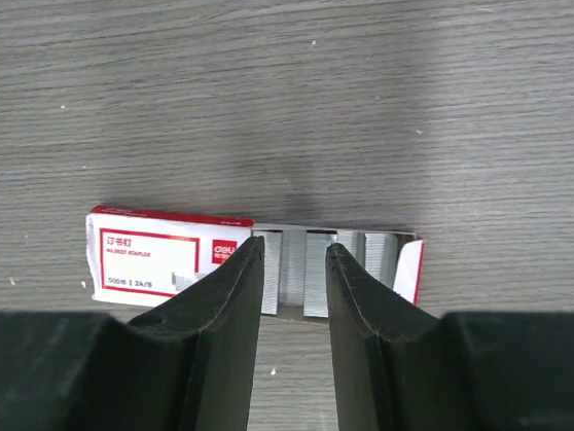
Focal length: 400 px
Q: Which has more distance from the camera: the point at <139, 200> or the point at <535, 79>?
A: the point at <139, 200>
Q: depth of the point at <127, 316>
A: 18.7 centimeters
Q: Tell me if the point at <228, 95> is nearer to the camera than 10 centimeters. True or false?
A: false
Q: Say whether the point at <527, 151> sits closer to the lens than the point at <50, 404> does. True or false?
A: false
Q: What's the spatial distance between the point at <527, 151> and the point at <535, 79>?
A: 2.7 centimeters
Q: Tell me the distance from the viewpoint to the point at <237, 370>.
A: 9.2 centimeters
